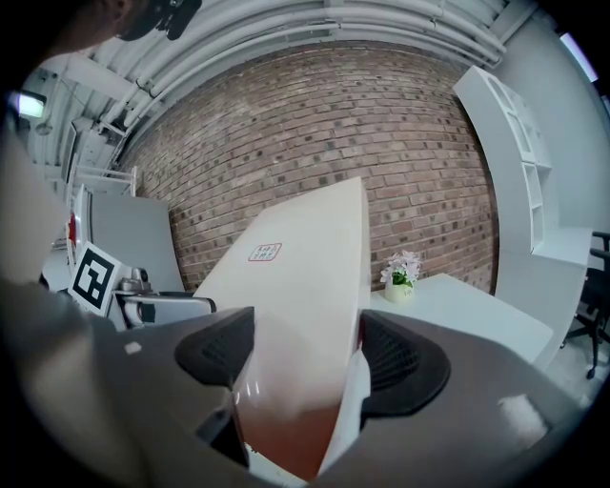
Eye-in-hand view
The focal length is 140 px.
Q: closer one? point [192, 188] / the folder at [306, 267]
A: folder at [306, 267]
Q: Guess how far point [299, 354] is from the lens. Measure in inches. Just the number.
A: 2.7
Q: Could you estimate how far point [350, 165] is from the camera in inches? Just the number.
A: 24.6
Q: I want the one farther from the camera, point [408, 233] or point [376, 335].
A: point [408, 233]
Q: Compute the depth of point [410, 244] in camera coordinates. Measure in inches. Just the number.
A: 24.7
Q: What depth does the camera see point [413, 292] at in inches? Just the number.
A: 20.0
